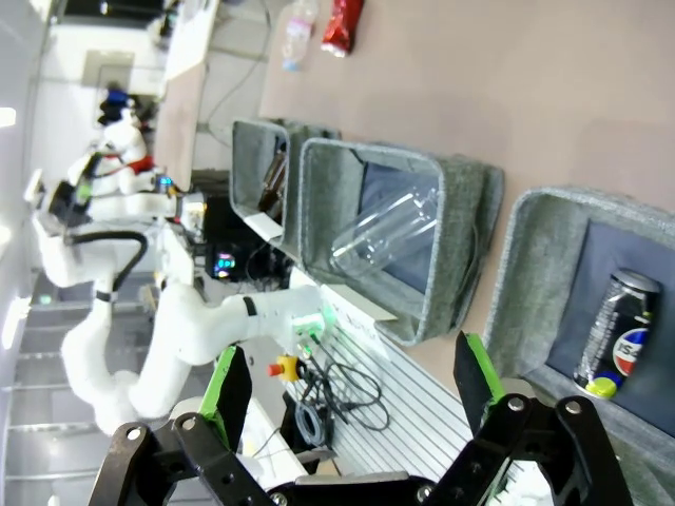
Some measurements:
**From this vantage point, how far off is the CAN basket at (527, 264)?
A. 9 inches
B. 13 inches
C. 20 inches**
B. 13 inches

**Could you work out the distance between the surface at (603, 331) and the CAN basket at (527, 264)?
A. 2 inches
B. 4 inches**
B. 4 inches

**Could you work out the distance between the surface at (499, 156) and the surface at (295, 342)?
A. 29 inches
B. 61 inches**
A. 29 inches

